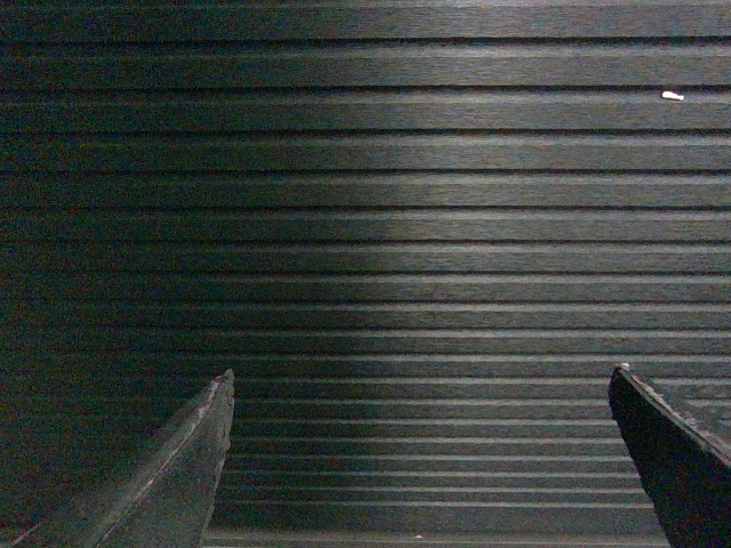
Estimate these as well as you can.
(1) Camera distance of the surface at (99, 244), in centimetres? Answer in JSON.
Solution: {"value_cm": 29.4}
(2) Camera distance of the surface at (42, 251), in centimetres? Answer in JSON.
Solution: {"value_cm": 29.8}
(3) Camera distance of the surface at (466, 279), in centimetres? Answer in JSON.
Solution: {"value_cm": 30.4}
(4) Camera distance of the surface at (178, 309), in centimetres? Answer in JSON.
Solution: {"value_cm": 32.0}
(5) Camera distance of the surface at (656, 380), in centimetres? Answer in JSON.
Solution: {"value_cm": 34.5}
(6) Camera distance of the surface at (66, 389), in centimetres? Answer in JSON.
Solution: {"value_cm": 35.7}
